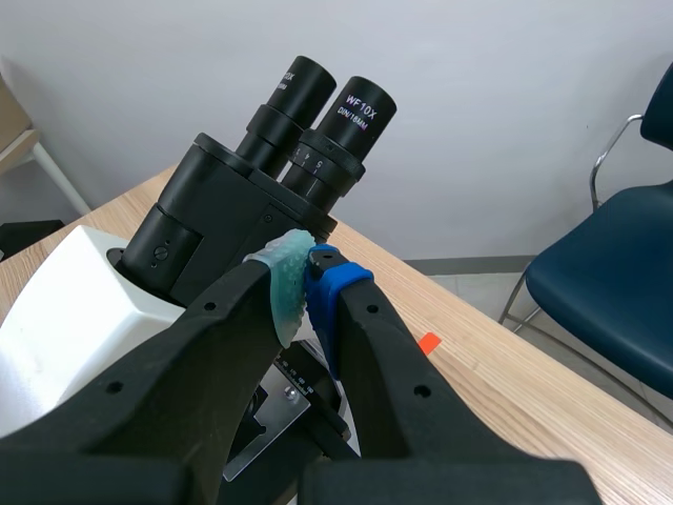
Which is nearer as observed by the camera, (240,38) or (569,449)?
(569,449)

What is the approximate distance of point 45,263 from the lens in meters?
0.190

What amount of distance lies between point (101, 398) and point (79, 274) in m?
0.141

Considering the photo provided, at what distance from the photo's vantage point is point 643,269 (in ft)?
2.803

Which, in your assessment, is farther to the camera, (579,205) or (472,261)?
(472,261)

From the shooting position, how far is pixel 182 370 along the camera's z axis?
0.234 feet

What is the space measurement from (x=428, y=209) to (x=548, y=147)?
1.200 ft

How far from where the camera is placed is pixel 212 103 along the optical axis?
1068mm

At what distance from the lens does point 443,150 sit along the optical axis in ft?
3.603

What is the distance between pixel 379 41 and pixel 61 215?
4.111 feet

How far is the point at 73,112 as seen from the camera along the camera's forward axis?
1125mm

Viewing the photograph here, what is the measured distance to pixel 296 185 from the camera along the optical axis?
0.192 meters

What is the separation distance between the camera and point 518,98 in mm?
975

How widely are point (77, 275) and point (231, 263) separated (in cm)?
6.6

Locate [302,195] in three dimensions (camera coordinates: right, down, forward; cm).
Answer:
(-1.9, -2.6, 19.1)

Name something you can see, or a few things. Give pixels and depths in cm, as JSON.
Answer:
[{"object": "chair", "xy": [610, 296], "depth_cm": 81.6}]

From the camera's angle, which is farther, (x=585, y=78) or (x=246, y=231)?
(x=585, y=78)

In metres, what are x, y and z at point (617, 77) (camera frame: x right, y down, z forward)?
(0.621, -0.392, 0.918)
